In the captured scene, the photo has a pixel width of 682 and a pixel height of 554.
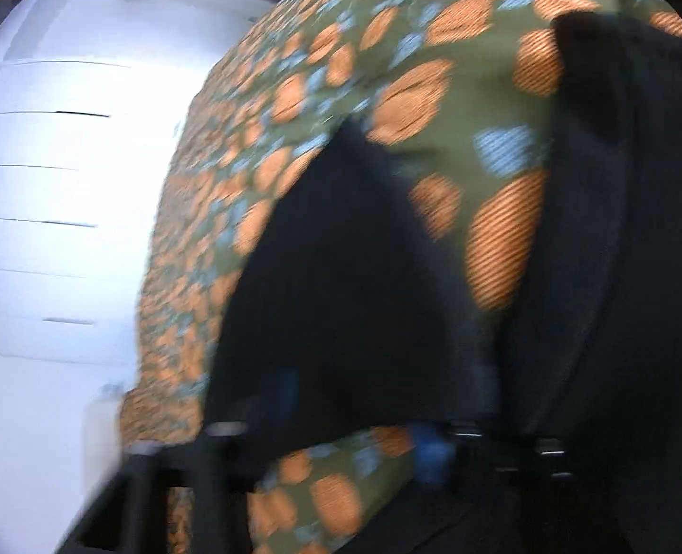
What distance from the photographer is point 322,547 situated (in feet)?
0.385

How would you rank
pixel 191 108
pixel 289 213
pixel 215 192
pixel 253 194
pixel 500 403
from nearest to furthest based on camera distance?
pixel 500 403 < pixel 289 213 < pixel 253 194 < pixel 215 192 < pixel 191 108

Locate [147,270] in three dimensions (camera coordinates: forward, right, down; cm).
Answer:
(126.2, -99.0, -4.8)

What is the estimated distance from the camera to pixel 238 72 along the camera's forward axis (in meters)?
0.353

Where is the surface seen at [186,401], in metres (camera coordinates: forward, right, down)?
(0.372, -0.238, 0.187)

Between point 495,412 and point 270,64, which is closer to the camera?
point 495,412

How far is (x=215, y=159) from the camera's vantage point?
13.74 inches

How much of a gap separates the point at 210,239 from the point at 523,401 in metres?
0.334

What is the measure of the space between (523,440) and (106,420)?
2.045 m

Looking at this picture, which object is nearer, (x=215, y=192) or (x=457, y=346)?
(x=457, y=346)

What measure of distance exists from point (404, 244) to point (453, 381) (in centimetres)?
5.0

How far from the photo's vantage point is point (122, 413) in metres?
1.221

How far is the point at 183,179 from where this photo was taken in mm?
619

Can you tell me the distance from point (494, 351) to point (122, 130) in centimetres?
237.5

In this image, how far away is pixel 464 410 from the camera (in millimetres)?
76

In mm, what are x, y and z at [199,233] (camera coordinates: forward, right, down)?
(365, -193, -62)

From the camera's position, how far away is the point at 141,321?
126.6 centimetres

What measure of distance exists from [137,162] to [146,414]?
5.479 ft

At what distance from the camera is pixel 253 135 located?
243mm

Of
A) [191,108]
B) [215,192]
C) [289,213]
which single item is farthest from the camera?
[191,108]

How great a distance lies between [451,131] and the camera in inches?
3.38

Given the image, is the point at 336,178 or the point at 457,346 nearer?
the point at 457,346

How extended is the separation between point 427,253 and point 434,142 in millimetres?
40
